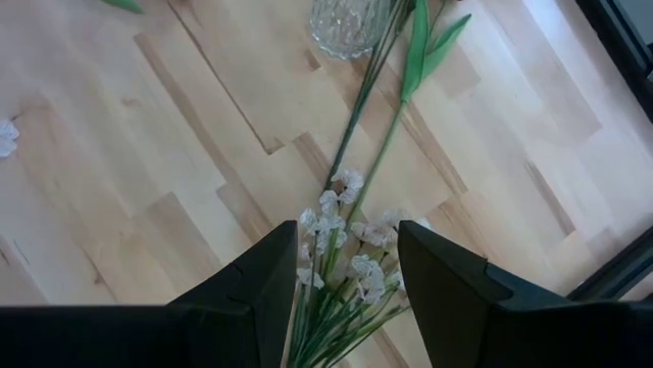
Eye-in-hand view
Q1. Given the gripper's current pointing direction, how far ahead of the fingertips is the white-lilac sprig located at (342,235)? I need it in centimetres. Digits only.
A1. 16.7

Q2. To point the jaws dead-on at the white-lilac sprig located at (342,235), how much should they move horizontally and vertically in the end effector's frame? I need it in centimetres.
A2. right: 0.5 / down: 9.6

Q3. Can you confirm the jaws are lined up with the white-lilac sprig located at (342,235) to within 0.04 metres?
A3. nope

